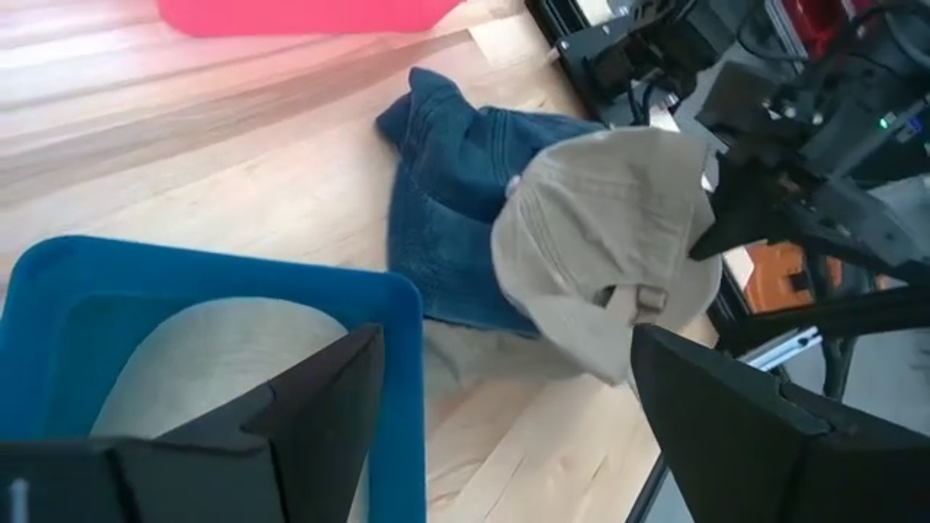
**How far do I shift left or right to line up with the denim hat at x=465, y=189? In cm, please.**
That's 1.3cm to the left.

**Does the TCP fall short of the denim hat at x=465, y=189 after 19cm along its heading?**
Yes.

